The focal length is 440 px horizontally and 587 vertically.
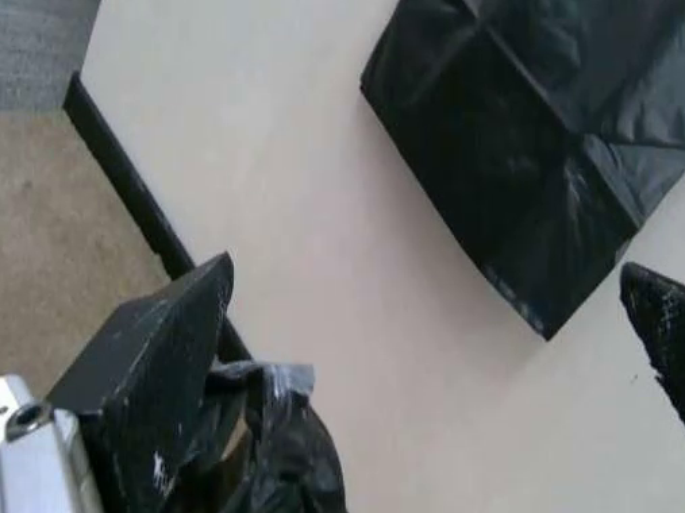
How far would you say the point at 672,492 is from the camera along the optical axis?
404mm

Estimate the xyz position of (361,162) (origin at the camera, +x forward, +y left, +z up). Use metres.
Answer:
(0.526, -0.024, 0.084)

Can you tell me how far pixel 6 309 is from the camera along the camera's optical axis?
0.557 m

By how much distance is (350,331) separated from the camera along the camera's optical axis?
0.574 m

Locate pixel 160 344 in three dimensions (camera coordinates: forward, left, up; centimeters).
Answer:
(8.5, 3.4, -1.3)

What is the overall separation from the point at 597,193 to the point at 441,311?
7.97 inches

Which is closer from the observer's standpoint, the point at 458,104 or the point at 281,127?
the point at 458,104

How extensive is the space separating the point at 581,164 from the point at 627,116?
0.043 m

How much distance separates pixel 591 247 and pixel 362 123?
0.881 ft

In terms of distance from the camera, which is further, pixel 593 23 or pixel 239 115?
pixel 239 115

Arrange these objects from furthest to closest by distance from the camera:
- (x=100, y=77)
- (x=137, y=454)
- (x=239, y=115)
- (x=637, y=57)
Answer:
(x=100, y=77) > (x=239, y=115) > (x=637, y=57) > (x=137, y=454)

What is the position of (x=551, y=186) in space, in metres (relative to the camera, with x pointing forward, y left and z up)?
(0.352, -0.175, 0.043)

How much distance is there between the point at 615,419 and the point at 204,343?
45.8 centimetres

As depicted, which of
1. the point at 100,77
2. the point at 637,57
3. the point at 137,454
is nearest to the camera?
the point at 137,454

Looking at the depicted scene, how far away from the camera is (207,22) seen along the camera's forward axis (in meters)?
0.610

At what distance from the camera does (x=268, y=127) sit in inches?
23.10

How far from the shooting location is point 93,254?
0.667 meters

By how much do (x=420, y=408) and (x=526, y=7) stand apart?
35.4 cm

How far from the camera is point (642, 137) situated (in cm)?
33.4

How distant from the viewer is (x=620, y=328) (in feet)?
1.339

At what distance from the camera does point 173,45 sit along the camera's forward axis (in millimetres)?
648

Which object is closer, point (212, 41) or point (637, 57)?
point (637, 57)

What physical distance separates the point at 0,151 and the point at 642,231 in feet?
2.708
